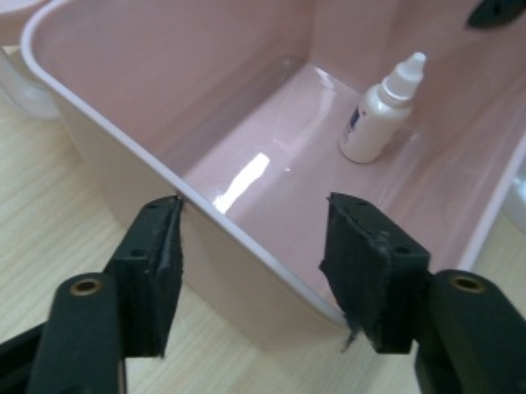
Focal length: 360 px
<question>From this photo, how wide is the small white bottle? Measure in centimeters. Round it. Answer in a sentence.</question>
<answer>To fit around the small white bottle, the fingers should spread 3cm.</answer>
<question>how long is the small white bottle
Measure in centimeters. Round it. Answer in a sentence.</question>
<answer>The estimate for the length of the small white bottle is 8cm.</answer>
